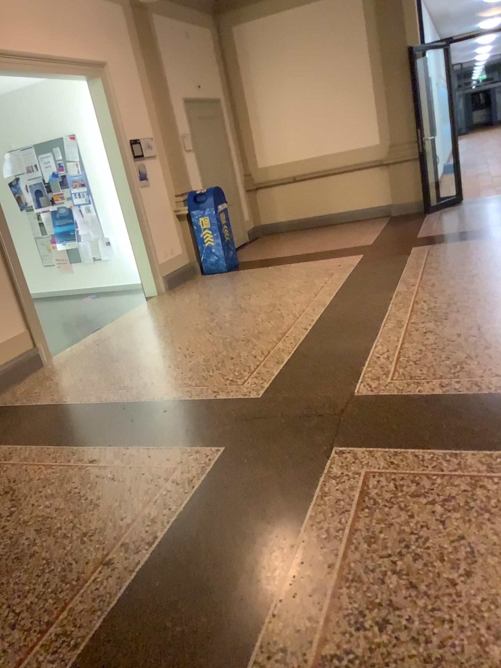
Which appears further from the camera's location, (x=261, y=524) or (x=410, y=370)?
(x=410, y=370)

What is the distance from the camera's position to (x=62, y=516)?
8.25 ft

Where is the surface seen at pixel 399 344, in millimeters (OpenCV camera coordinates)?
(979, 116, 3609)

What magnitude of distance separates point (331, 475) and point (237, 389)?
48.4 inches

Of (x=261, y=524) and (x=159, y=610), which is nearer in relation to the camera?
(x=159, y=610)

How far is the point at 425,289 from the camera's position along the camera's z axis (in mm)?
4625

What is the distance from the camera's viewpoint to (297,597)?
1.78 meters

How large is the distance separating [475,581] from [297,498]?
0.76 metres

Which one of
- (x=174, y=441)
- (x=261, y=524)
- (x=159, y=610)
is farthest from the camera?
(x=174, y=441)

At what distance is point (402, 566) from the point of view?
1830 millimetres

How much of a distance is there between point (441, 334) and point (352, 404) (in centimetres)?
104

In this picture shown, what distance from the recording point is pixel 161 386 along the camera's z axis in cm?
382

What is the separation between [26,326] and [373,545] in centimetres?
373

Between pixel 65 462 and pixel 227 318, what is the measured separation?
2250 millimetres

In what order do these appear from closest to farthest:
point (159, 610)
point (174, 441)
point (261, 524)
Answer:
point (159, 610) < point (261, 524) < point (174, 441)

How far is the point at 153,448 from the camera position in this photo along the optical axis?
2.98 m

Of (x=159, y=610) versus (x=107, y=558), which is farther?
(x=107, y=558)

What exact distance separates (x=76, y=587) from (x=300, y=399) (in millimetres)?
1552

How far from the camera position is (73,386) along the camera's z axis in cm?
415

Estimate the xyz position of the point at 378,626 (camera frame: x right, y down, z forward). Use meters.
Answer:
(0.38, 0.88, 1.63)

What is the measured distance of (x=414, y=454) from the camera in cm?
240

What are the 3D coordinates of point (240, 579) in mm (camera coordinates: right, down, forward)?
(-32, 873, 1911)

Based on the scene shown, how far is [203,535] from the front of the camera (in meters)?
2.19
